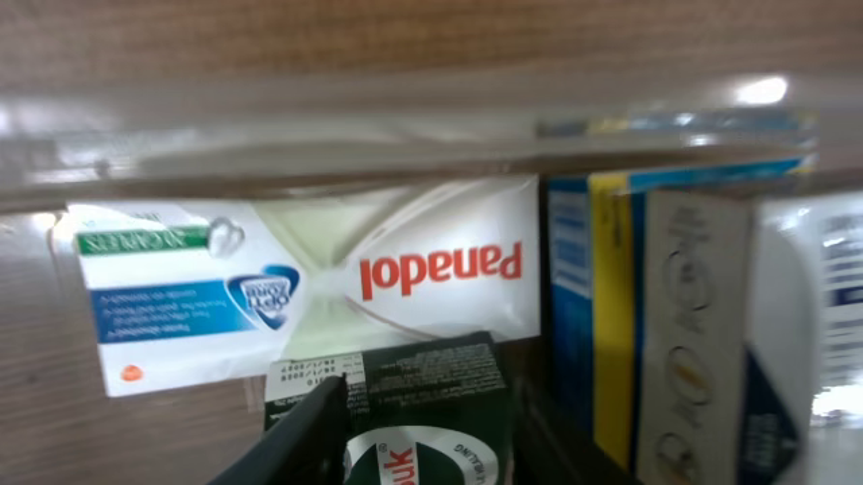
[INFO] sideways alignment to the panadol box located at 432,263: 0.1 cm to the right.
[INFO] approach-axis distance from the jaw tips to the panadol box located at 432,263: 3.9 cm.
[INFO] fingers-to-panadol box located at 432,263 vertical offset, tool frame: 1.2 cm up.
